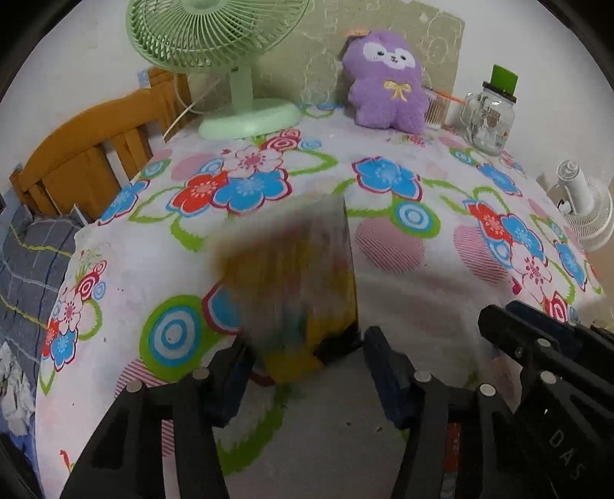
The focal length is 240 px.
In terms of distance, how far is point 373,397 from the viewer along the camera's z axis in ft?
0.342

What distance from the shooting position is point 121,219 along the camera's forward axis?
0.604 feet

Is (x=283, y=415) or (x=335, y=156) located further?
(x=335, y=156)

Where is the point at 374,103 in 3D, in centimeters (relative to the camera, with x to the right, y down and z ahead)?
(9.7, -24.7, 28.1)

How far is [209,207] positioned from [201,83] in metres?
0.376

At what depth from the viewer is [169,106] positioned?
328 mm

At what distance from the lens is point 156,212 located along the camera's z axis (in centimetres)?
18.7

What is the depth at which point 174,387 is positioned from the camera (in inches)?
2.74

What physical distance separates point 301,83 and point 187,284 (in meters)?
0.437

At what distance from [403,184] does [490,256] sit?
0.110m

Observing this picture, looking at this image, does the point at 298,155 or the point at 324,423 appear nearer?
the point at 324,423

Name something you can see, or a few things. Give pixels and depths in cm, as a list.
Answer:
- yellow cartoon pack [299, 292]: 8.9 cm

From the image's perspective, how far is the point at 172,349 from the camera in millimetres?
116

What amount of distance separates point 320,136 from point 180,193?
0.193 meters

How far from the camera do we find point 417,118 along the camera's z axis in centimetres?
29.1

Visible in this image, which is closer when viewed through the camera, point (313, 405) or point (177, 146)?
point (313, 405)

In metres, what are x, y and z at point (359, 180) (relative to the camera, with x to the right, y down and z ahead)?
(0.048, -0.084, 0.214)

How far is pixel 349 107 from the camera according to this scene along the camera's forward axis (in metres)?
0.384
